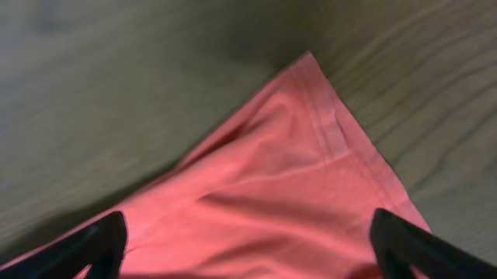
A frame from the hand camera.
hand lateral shift for the red fabric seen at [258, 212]	Right: 9 millimetres
forward distance from the jaw tips along the tool axis to the red fabric	84 millimetres
